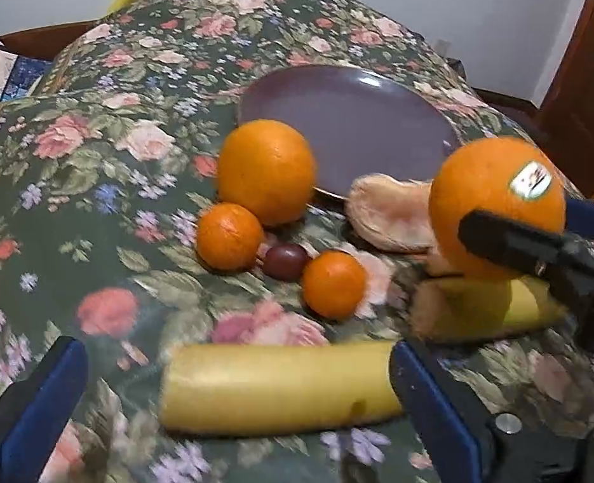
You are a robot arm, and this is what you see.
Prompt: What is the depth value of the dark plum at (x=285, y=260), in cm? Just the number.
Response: 21.3

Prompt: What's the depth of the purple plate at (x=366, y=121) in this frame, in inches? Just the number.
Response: 13.5

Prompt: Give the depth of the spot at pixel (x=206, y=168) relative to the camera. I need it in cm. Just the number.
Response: 26.1

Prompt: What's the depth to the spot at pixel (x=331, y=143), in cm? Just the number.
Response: 31.2

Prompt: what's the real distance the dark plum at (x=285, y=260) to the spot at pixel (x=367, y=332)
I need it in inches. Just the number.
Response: 2.3

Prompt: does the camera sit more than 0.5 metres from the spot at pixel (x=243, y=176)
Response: no

